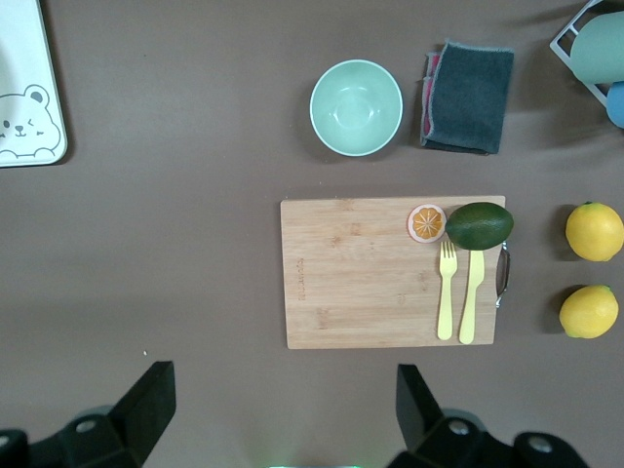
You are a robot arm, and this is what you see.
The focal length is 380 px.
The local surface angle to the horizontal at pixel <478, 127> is 8 degrees.
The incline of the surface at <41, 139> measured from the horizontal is 1 degree.
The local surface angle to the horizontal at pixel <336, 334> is 1 degree.
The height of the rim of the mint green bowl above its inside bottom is 3.2 centimeters.
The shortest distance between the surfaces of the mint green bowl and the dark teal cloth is 3.7 centimeters.
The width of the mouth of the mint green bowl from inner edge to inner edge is 11.1 centimeters.
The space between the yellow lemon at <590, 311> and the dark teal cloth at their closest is 24.2 centimeters.
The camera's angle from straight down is 12 degrees.
